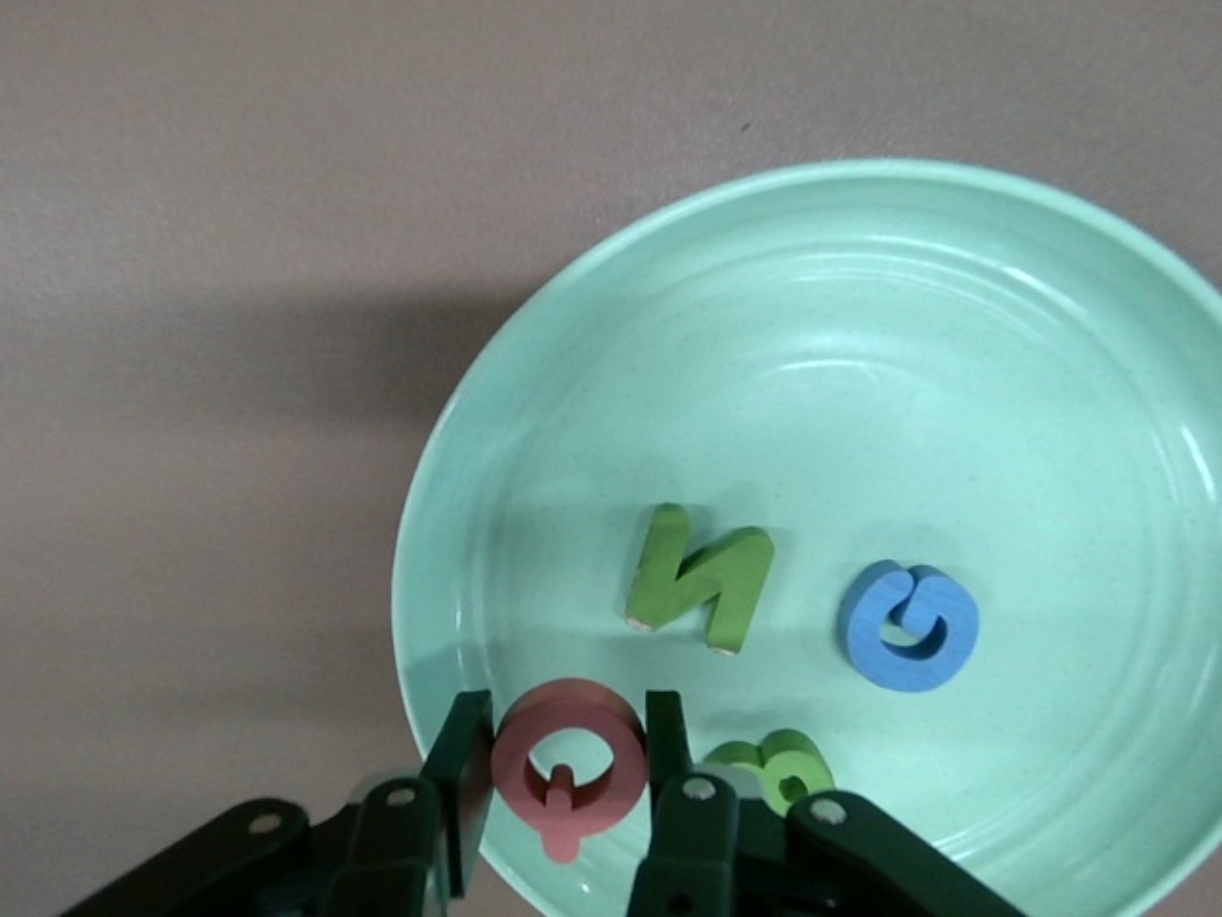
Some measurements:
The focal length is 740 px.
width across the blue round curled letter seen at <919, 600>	3.2cm
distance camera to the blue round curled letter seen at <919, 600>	17.2cm
